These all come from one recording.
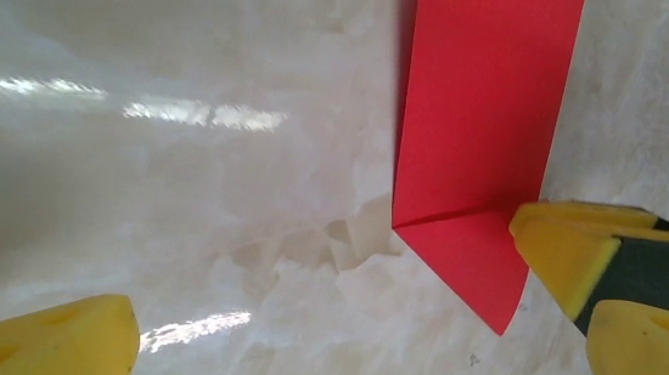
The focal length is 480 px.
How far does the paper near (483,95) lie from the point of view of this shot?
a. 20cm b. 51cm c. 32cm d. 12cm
a. 20cm
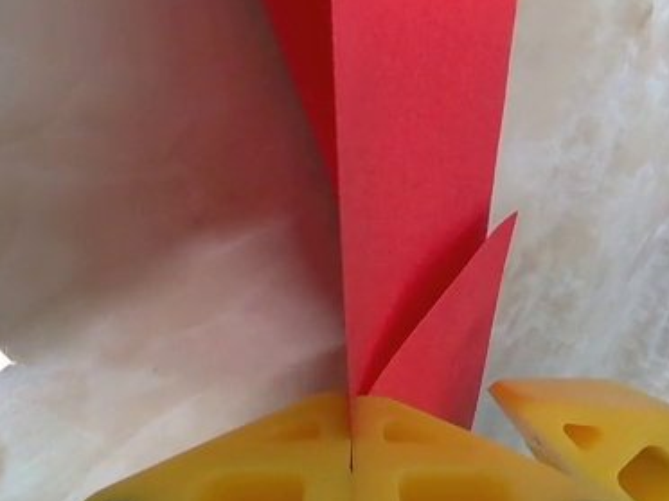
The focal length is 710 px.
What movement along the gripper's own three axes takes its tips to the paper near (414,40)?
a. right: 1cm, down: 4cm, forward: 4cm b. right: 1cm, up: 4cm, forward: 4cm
b. right: 1cm, up: 4cm, forward: 4cm
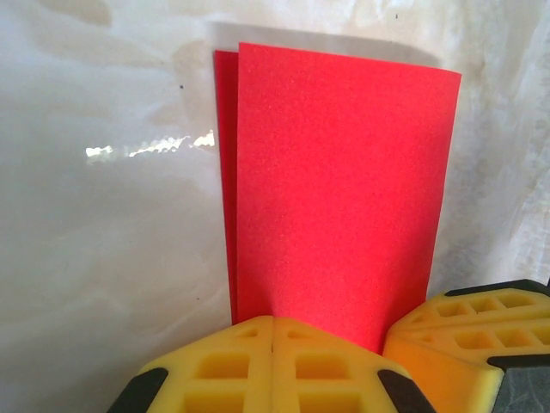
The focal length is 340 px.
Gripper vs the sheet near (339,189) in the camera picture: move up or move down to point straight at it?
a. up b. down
a. up
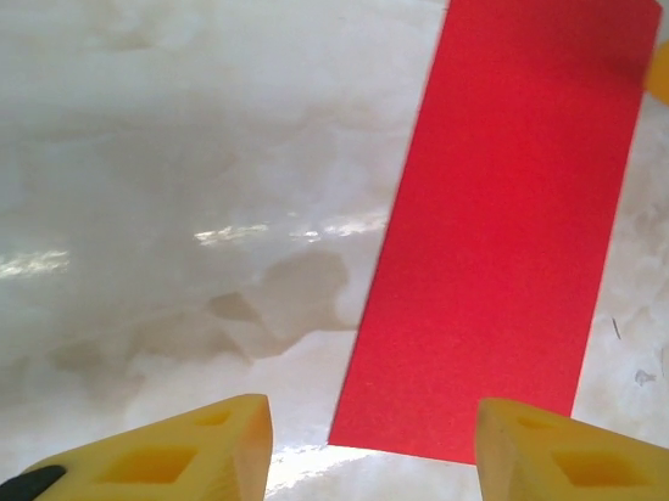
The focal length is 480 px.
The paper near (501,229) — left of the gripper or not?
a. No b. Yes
a. No
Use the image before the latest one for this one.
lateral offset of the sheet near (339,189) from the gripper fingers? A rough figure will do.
right: 2cm
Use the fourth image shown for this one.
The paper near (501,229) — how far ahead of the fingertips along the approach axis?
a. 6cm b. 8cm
b. 8cm
